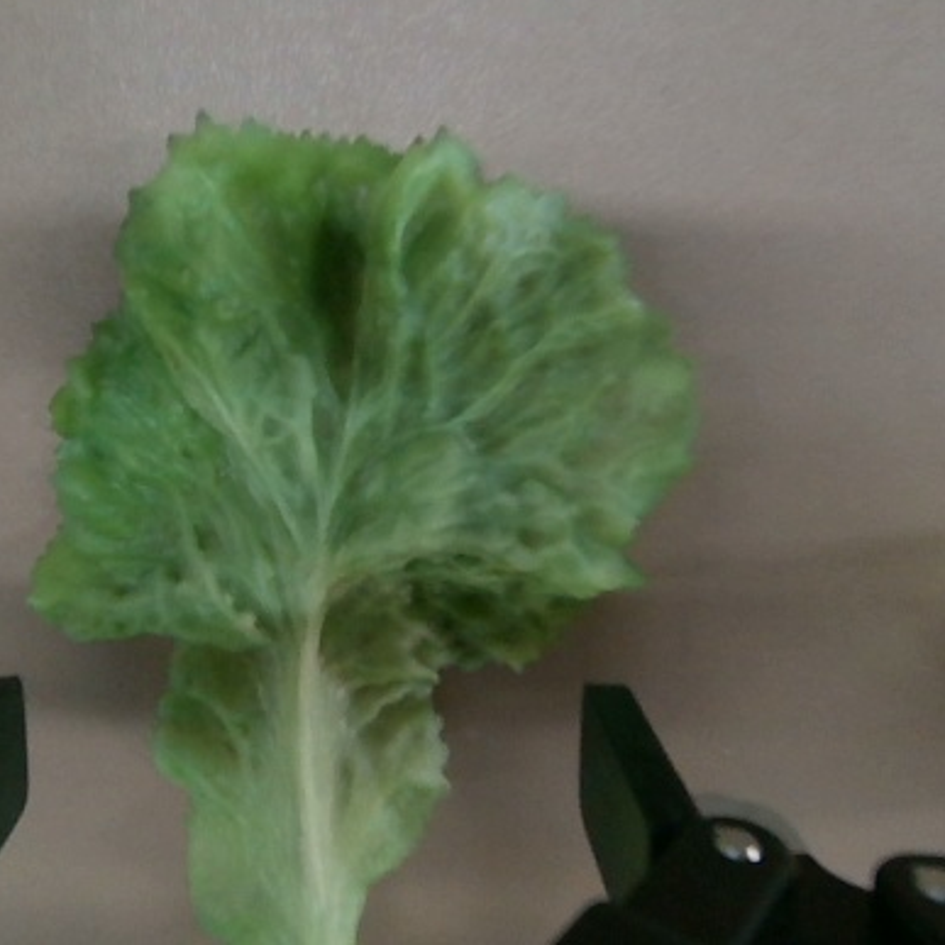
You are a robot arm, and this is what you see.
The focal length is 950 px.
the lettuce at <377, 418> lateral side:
right
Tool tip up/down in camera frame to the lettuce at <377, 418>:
up
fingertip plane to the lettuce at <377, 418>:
16 mm
